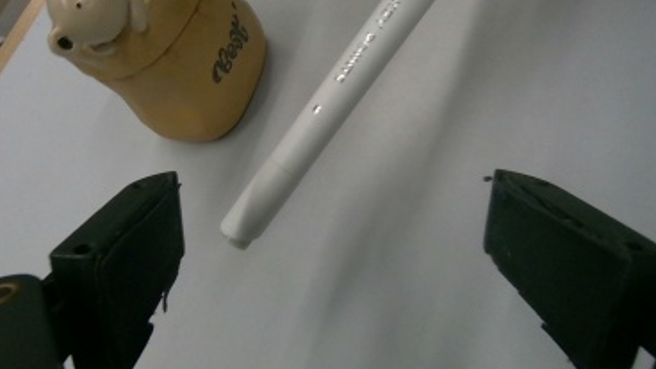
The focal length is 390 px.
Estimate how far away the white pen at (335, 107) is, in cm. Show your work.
Physical span ≈ 1.1 cm
Endpoints: (316, 93), (346, 116)
Span in pixels = sqrt((346 - 316)^2 + (116 - 93)^2) = 38 px
Distance from the camera = focal length * physical span / span in pixels = 390 * 1.1 / 38 = 11.3 cm
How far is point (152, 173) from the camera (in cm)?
22.3
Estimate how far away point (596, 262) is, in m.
0.06
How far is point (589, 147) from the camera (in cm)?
13.6
